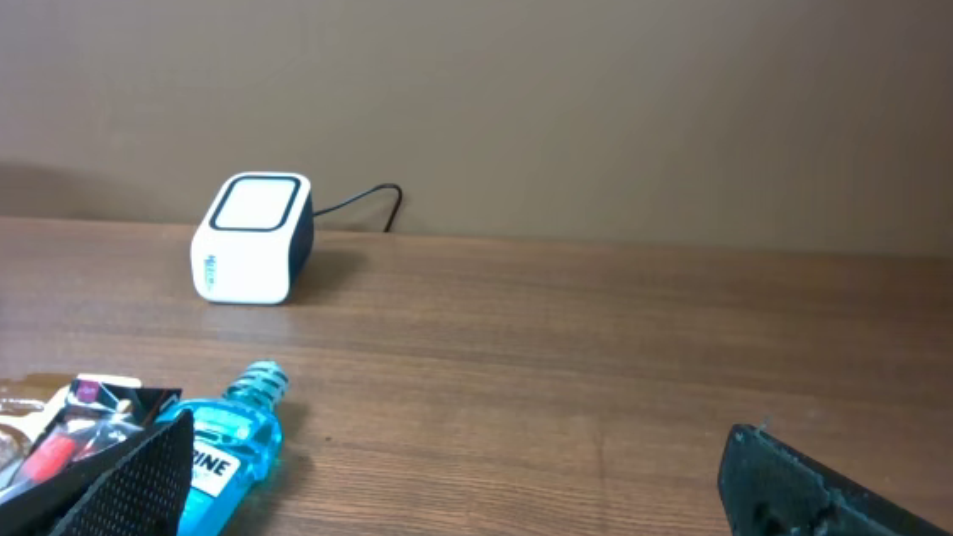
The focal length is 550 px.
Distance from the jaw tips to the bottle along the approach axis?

16.3 cm

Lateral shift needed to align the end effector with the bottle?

left by 12.3 cm

